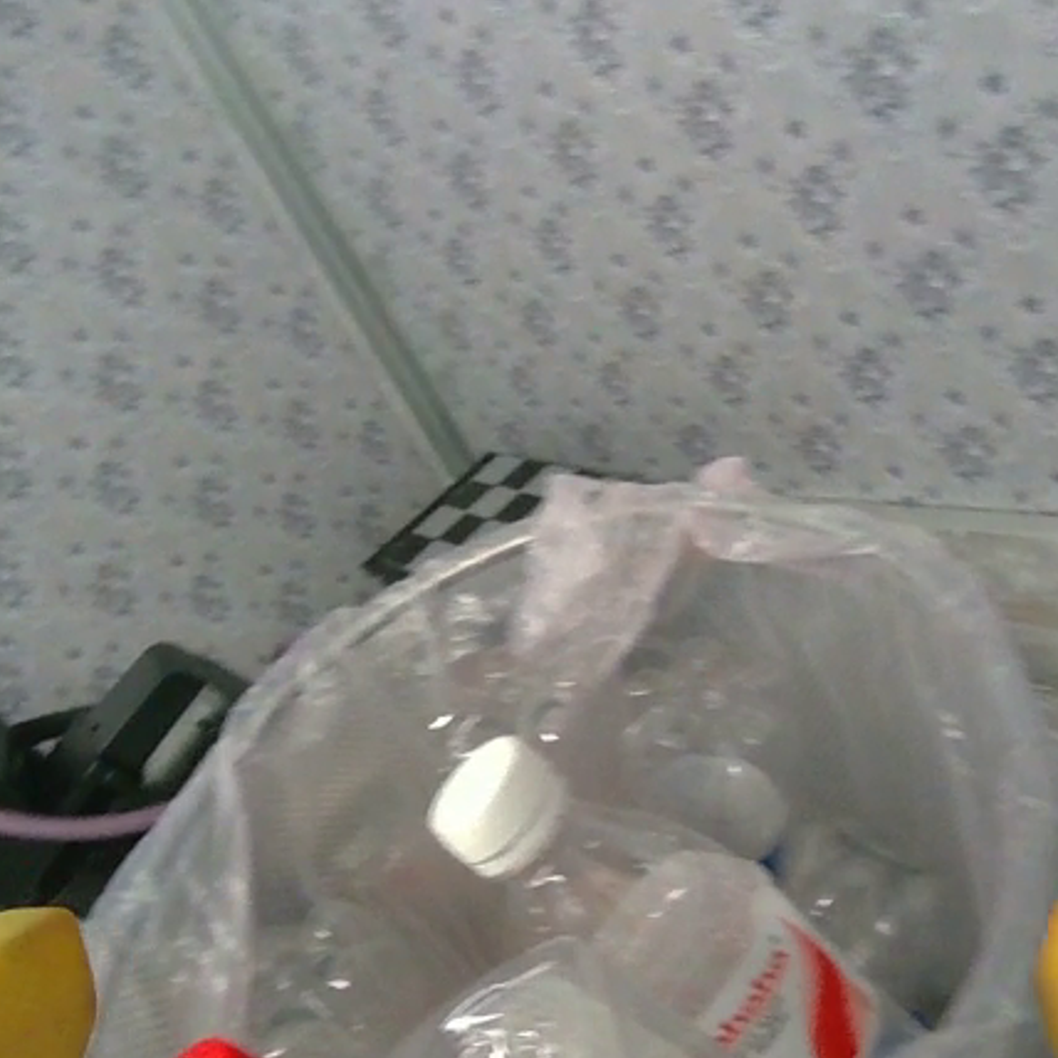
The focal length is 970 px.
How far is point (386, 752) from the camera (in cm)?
34.5
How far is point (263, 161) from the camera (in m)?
0.85
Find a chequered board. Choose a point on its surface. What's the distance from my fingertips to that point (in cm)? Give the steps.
Where the fingertips would meet: at (567, 950), depth ≈ 9.3 cm
Chequered board: at (500, 485), depth ≈ 90.9 cm
Forward = object depth − fingertip depth = 90.9 − 9.3 = 81.6 cm
Right of the fingertips ≈ -5.4 cm
Down from the fingertips ≈ -12.8 cm
Distance = √(forward² + right² + down²) = √(81.6² + (-5.4)² + (-12.8)²) = 82.8 cm
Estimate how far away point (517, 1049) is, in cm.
18.0
